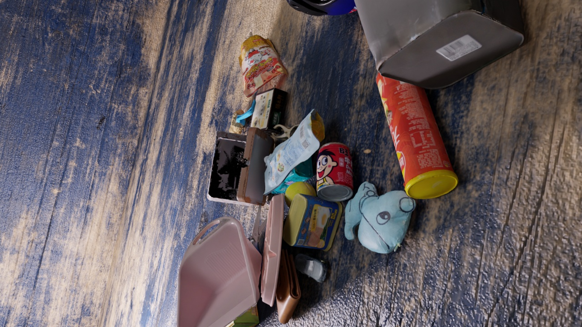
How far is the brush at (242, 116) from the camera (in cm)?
116.7
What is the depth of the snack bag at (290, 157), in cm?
86.4
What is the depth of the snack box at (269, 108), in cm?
108.2
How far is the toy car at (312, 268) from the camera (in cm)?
81.3
